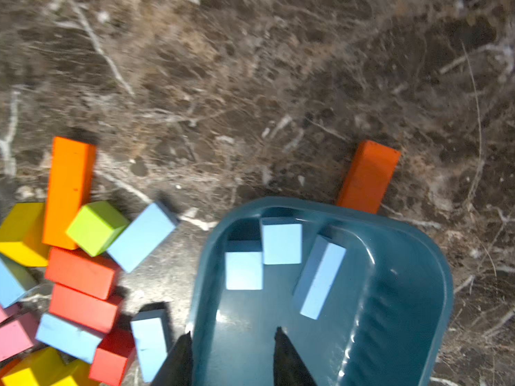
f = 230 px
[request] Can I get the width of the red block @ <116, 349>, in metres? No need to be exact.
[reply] 0.03
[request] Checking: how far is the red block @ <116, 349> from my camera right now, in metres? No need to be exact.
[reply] 0.21
